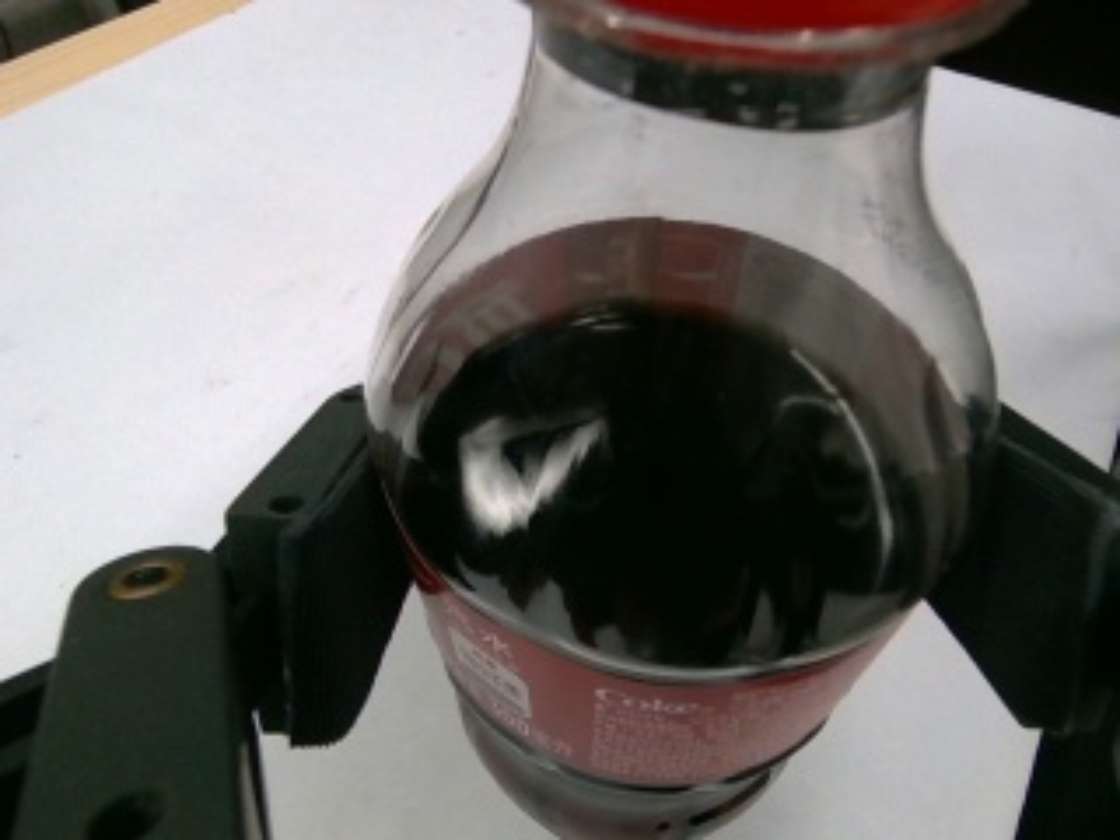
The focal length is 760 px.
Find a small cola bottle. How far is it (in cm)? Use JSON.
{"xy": [680, 383], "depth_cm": 6.7}
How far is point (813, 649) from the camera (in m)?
0.073
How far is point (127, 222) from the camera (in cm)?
31.6
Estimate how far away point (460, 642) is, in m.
0.085
